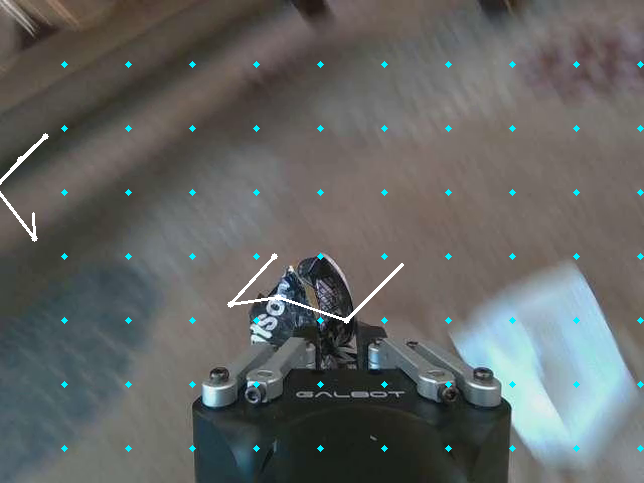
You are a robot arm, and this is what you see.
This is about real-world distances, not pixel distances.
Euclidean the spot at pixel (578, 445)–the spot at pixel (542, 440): 2 cm.
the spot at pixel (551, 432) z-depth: 26 cm.
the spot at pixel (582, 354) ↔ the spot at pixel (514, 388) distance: 5 cm.
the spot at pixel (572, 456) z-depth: 26 cm.
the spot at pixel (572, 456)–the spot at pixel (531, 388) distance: 5 cm.
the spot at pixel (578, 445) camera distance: 26 cm.
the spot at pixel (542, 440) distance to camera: 26 cm.
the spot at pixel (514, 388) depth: 27 cm.
